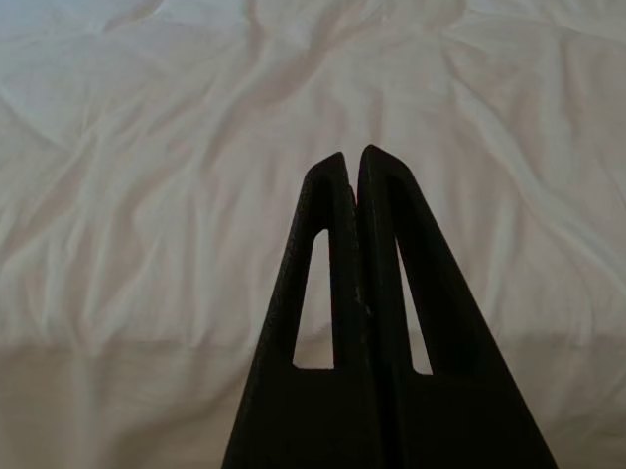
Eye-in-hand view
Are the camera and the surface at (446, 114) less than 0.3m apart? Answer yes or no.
no
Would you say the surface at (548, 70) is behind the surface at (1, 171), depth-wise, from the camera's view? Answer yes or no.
yes
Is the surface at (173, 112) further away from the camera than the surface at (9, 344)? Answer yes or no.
yes
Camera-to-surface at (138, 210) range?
0.415m
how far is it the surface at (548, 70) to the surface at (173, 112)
0.301m
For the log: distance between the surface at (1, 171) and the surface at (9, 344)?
0.129m
